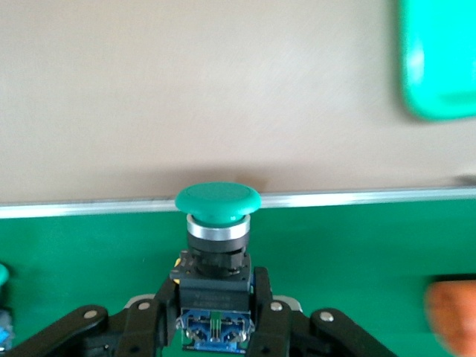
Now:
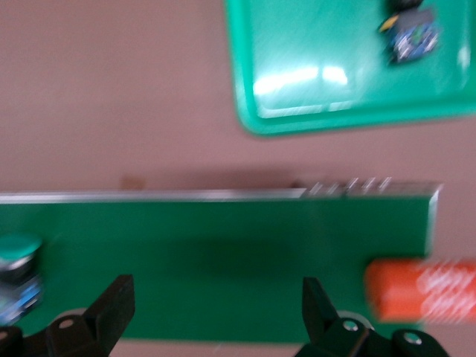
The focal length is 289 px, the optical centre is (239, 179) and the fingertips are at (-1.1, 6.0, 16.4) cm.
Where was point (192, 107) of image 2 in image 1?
[336, 86]
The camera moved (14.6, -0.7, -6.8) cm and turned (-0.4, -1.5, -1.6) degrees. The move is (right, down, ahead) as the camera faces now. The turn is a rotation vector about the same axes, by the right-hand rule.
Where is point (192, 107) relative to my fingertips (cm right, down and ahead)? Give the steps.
Match in image 1: (336, 86)
Lens distortion: small
Corrected for the turn = (336, 86) rotated by (0.4, 1.5, 1.6) degrees = (347, 86)
Shift in x = 347 − 192 = 155 px
Pixels from centre = 347 − 239 = 108 px
Depth = (focal length × move right − pixels from centre × move ahead) ÷ shift = (289 × 14.6 − 108 × (-6.8)) ÷ 155 = (4219.4 − (-734.4)) ÷ 155 = 4953.8 ÷ 155 = 32.0 cm
Right of the camera = (x − centre x) × depth ÷ focal length = (192 − 239) × 32.0 ÷ 289 = -5.2 cm
Down from the camera = (y − centre y) × depth ÷ focal length = (107 − 179) × 32.0 ÷ 289 = -8.0 cm
Offset = (right, down, depth) − fingertips = (-5.2, -8.0, 32.0) − (-1.1, 6.0, 16.4) = (-4.1, -14.0, 15.6) cm
Between the fingers? no
